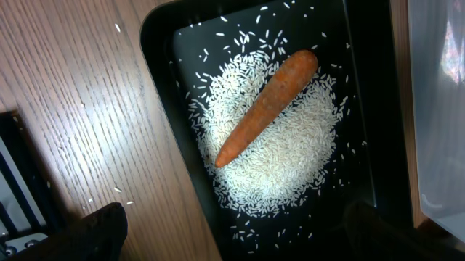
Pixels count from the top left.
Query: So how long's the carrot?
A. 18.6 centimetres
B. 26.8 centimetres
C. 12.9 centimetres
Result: C.
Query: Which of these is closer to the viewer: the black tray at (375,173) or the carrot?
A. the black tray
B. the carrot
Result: B.
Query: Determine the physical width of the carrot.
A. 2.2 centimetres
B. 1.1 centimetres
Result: A.
